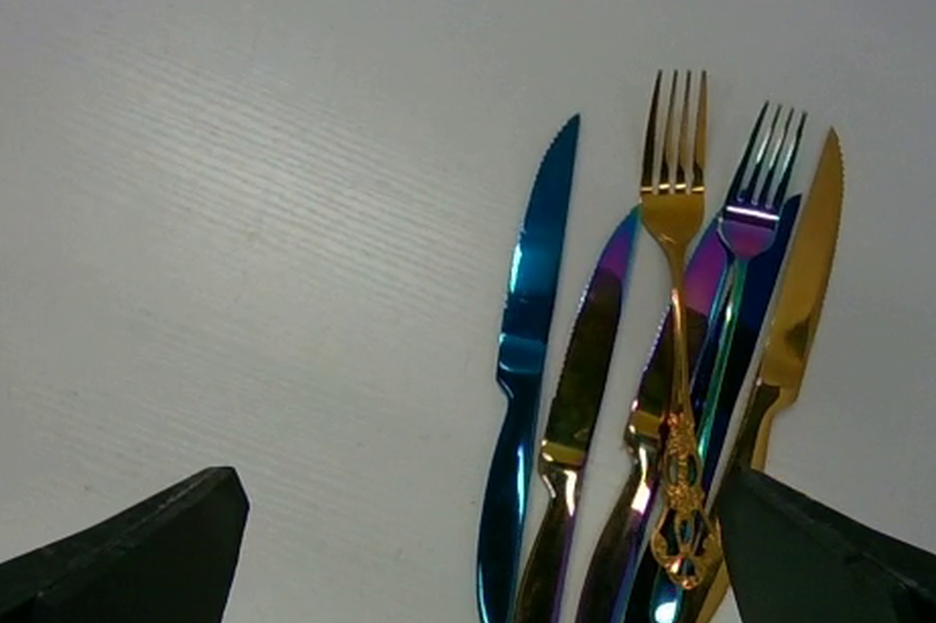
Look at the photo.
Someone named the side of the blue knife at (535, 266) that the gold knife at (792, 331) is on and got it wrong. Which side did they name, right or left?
Left
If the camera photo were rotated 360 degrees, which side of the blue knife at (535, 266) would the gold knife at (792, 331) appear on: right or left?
Right
